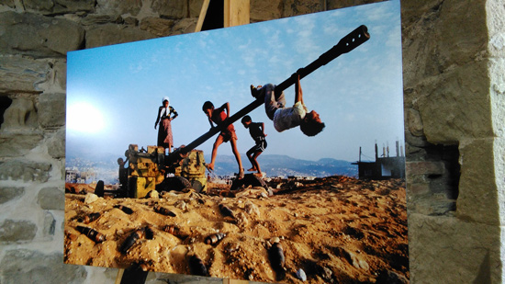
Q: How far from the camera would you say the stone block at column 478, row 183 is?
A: 1.43 m.
